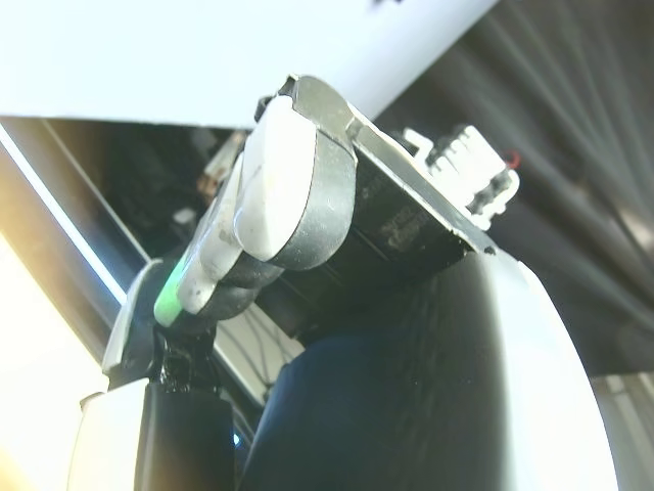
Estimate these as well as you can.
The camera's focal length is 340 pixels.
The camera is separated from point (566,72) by 21.5 inches.
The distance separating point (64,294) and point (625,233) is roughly 33.2 inches.
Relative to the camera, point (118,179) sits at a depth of 17.3 inches.
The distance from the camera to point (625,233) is 24.0 inches.
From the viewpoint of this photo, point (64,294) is 13.3 inches away.
